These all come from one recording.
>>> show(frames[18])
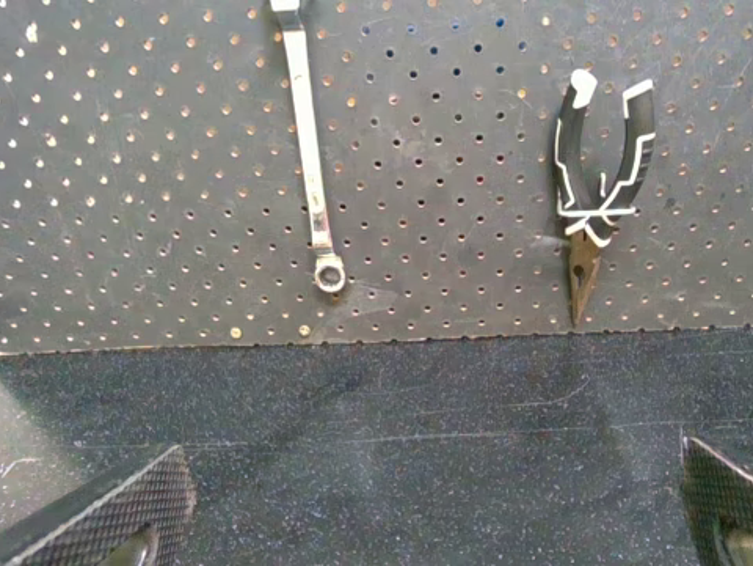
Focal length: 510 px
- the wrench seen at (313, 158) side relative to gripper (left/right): left
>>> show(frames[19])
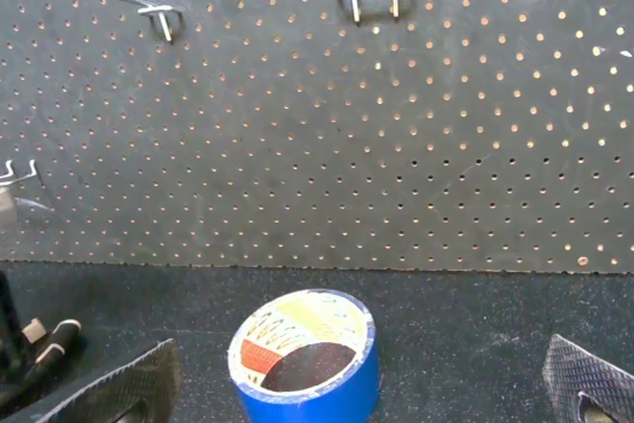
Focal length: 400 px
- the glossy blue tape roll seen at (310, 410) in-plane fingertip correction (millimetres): 29 to the left and 113 down
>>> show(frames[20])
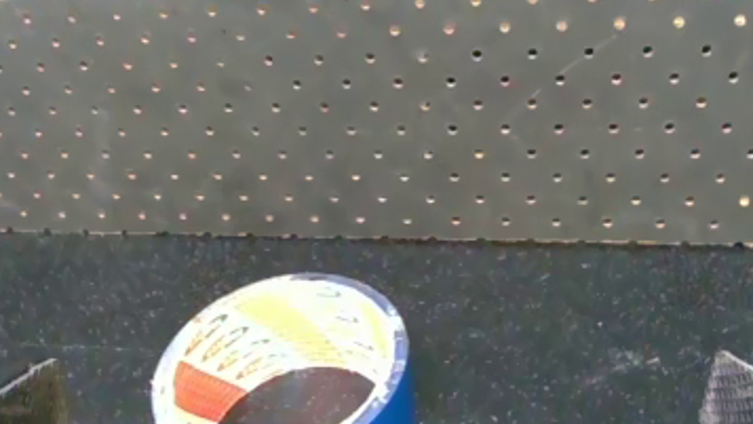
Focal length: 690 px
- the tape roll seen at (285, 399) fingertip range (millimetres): 204
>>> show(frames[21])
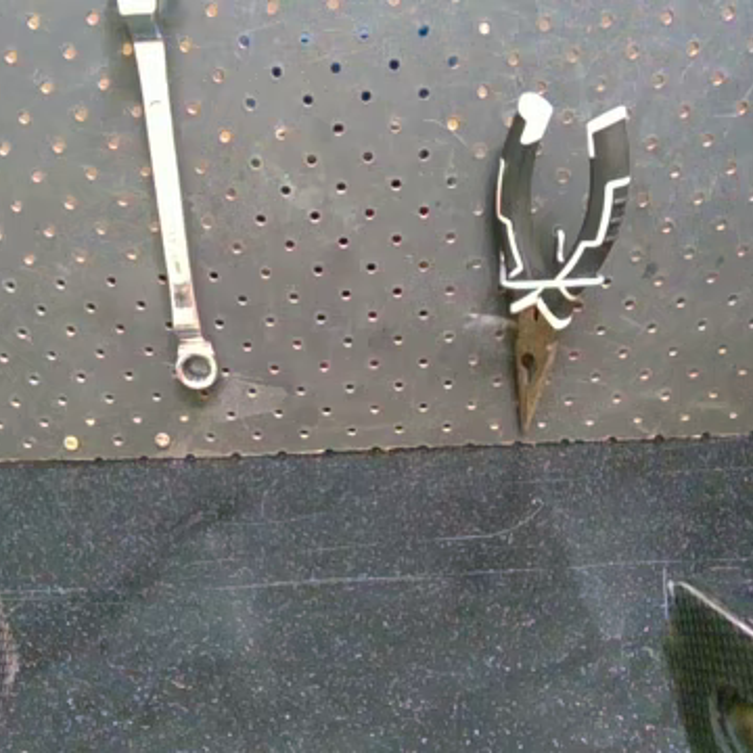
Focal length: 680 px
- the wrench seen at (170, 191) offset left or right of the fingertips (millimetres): 84 to the left
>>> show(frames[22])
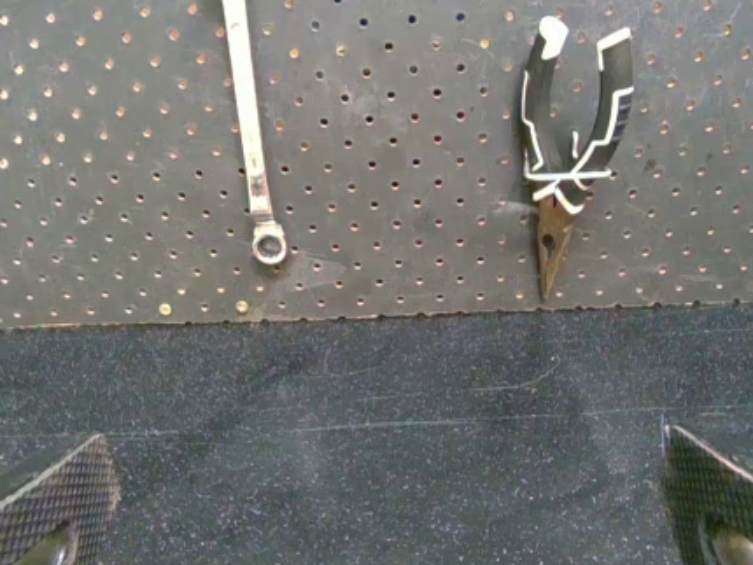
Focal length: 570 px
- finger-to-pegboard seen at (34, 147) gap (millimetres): 327
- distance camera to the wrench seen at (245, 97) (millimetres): 307
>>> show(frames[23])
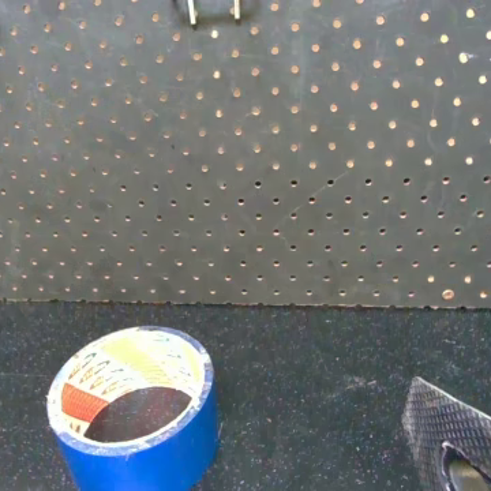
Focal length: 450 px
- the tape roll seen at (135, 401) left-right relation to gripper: left
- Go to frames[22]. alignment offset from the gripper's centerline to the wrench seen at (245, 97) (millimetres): 85 to the left and 14 up
